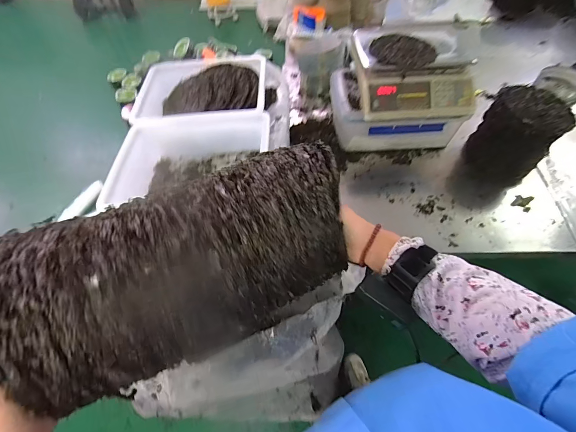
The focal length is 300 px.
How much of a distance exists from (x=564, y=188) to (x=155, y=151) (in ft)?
4.415

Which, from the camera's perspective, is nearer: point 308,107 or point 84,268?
point 84,268

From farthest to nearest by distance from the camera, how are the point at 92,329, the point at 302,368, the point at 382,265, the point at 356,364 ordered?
the point at 356,364 > the point at 302,368 > the point at 382,265 > the point at 92,329

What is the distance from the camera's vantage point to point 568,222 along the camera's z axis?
0.943 metres

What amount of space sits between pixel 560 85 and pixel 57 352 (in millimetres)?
1983

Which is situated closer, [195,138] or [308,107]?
[195,138]

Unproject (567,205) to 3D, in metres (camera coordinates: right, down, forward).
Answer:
(0.975, -0.038, 1.046)

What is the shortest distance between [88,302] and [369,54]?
0.966m

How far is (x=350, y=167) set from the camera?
1060mm

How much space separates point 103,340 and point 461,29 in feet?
7.355

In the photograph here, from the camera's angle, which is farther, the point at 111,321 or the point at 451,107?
the point at 451,107

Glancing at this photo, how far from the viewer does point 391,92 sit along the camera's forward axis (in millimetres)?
920

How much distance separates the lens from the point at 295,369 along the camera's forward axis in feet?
2.209

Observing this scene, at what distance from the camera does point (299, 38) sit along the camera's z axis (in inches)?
61.40

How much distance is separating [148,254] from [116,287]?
40mm

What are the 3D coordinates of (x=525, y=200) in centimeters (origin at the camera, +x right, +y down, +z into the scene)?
(76.6, -5.0, 96.6)

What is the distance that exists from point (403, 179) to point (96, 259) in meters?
0.974

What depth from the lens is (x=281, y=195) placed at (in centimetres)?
33.9

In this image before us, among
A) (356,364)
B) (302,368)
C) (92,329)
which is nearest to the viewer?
(92,329)

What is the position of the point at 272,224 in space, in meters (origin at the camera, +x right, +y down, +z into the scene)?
(-0.017, 0.010, 0.328)

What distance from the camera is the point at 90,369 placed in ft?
0.918

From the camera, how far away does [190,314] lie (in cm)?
30.3

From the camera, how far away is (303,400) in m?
0.972
